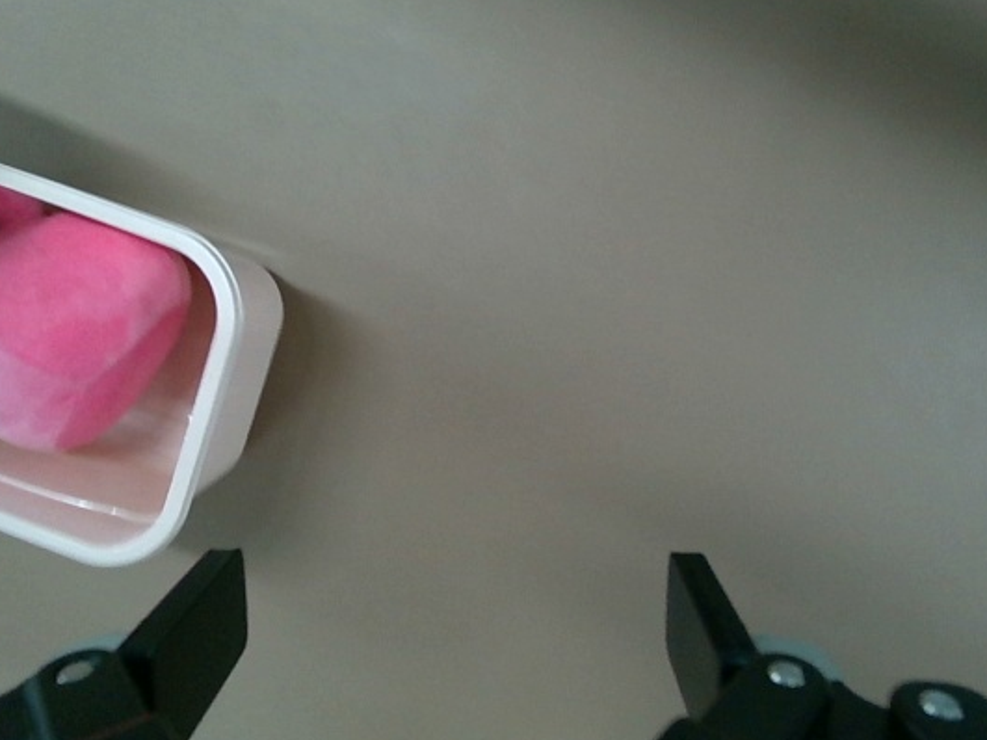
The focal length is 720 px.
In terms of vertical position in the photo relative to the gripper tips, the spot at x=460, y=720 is further down.
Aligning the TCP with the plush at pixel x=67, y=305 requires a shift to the left.
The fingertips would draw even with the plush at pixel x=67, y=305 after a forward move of 0.326 metres.
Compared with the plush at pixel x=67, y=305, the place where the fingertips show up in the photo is lower.
